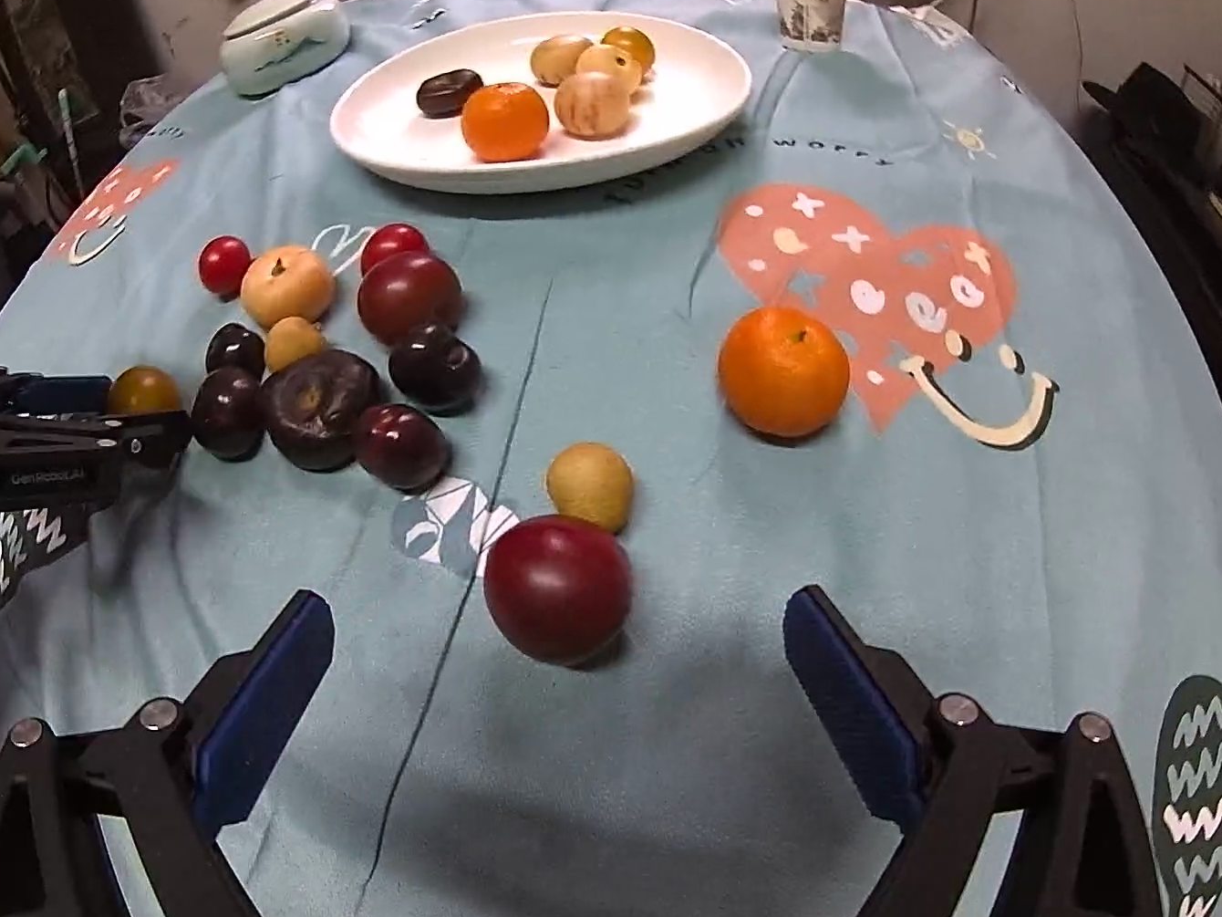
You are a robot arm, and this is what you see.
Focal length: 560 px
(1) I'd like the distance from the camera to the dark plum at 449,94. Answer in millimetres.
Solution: Approximately 297 millimetres.
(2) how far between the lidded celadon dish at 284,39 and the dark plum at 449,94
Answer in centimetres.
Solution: That's roughly 24.8 centimetres.
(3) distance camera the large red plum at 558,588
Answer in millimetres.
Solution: Roughly 131 millimetres.
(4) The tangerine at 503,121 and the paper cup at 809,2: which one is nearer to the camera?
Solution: It looks like the tangerine is nearer.
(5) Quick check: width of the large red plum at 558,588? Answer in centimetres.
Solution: My estimate is 3.8 centimetres.
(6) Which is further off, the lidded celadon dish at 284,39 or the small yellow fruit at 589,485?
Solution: I'd go with the lidded celadon dish.
